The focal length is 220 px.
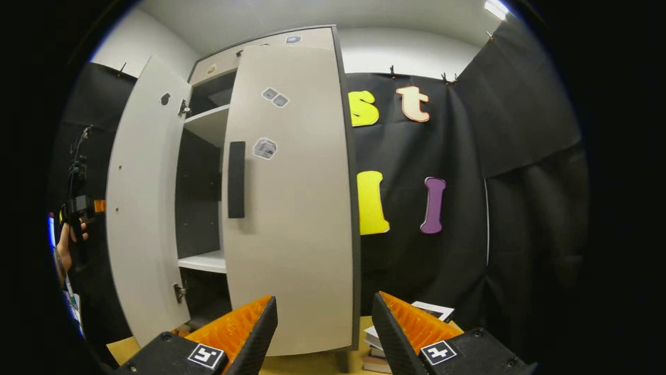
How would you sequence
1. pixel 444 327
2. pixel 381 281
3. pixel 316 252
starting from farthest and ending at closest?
pixel 381 281, pixel 316 252, pixel 444 327

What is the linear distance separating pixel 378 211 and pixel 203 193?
0.69 metres

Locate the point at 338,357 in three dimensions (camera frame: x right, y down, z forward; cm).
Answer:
(2.6, 50.8, 39.8)

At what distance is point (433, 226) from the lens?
868 mm

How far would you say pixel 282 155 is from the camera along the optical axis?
0.38 m

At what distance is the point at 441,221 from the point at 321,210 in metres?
0.72

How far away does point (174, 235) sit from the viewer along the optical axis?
1.666 ft

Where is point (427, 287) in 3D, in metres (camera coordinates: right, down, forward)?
(0.455, 0.500, 0.827)

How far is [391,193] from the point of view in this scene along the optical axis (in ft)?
2.93

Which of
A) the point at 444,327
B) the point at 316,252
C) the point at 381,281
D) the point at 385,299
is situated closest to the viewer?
the point at 444,327

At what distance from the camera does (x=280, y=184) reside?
366mm

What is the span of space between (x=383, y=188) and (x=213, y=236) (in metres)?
0.72

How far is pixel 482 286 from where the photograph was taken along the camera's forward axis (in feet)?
2.59

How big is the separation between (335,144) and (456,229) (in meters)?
0.79

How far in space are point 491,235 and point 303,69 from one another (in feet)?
3.55

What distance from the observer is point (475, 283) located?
0.80 meters

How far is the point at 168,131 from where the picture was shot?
49.2cm

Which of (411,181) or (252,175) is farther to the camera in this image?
(411,181)

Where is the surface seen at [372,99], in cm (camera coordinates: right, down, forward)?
(19.9, -50.3, 96.6)

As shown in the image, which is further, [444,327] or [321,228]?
[321,228]

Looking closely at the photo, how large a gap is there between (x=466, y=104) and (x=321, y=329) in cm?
129.6

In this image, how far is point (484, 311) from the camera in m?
0.71
